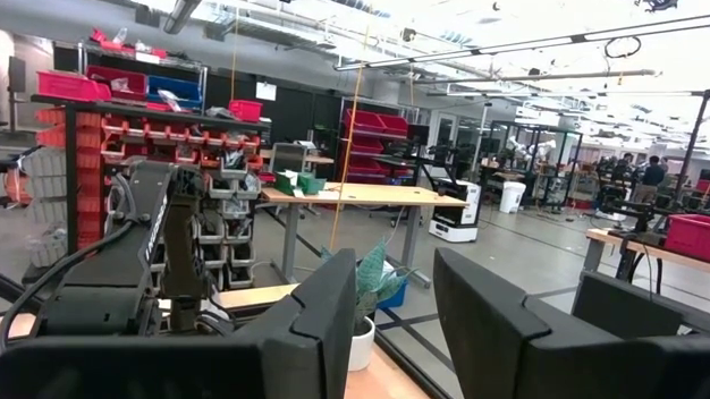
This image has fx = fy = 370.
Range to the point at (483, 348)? The camera sees the point at (483, 348) at a depth of 0.07 metres.
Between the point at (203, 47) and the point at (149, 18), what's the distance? In the real scene, the point at (203, 47) and the point at (149, 18) are separated by 0.70 metres, point to point.
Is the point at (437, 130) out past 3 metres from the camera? Yep
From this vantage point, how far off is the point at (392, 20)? The estimated depth of the point at (392, 20) from the camera is 4.91 metres.
